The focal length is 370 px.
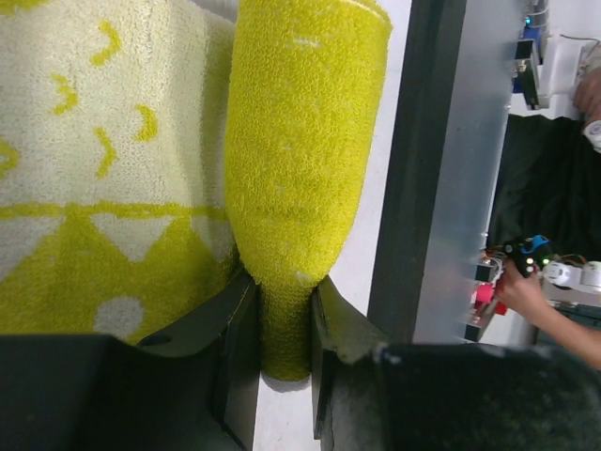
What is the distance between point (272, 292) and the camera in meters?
0.108

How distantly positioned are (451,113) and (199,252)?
13.27 inches

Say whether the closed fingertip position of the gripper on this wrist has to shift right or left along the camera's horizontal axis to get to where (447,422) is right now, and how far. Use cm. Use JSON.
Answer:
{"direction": "right", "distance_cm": 1.7}

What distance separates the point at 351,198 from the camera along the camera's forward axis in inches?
4.73

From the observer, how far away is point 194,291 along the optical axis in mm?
133

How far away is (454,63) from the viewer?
1.171 feet

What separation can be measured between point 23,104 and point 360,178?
0.304 feet

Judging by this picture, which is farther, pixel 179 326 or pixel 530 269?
pixel 530 269

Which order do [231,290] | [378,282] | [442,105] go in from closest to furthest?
[231,290], [378,282], [442,105]

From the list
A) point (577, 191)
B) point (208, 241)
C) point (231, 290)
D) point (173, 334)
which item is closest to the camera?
point (173, 334)

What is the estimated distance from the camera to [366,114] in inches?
4.39

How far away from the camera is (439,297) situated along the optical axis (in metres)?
0.478

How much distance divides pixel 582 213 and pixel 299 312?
1.051m

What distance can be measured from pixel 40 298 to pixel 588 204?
1095 millimetres

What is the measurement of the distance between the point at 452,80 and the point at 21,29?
0.366 metres

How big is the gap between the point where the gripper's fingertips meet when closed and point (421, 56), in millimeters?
225

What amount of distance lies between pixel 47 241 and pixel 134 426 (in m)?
0.083

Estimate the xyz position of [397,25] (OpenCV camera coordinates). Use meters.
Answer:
(0.065, -0.133, 0.239)

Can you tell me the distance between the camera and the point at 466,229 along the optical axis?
1.818 feet

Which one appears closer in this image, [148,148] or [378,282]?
[148,148]

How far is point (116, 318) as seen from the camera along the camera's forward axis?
0.367ft

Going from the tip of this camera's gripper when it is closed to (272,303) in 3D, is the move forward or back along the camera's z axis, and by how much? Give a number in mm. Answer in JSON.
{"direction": "back", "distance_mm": 49}

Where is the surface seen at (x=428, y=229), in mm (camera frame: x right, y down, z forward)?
(134, 0, 380)

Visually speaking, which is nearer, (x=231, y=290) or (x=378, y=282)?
(x=231, y=290)

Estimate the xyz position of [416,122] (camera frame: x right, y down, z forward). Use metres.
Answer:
(0.096, -0.087, 0.299)

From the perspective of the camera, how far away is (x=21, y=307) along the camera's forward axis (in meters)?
0.091

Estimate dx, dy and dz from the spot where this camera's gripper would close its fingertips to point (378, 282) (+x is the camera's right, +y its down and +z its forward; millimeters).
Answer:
(68, 24, 140)
